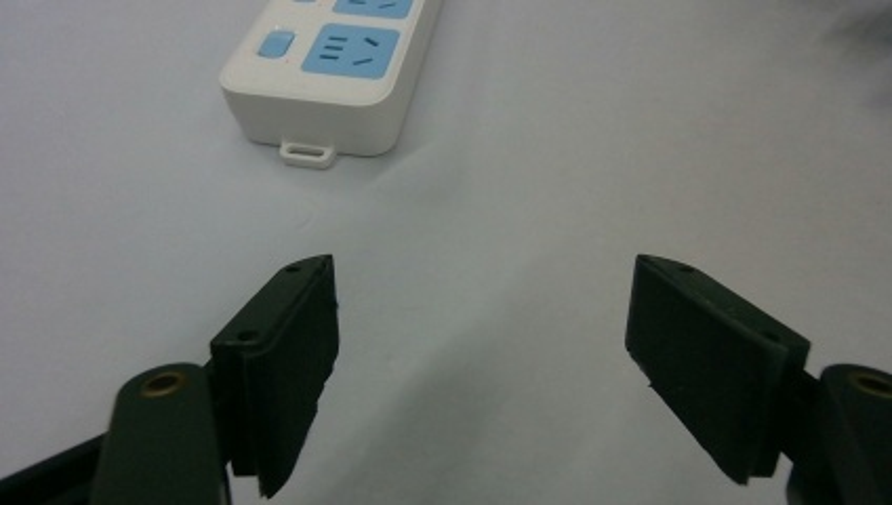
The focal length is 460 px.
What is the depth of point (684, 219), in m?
0.18
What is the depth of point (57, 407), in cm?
14.1
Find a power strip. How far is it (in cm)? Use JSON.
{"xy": [322, 68], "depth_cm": 18.2}
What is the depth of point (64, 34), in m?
0.24
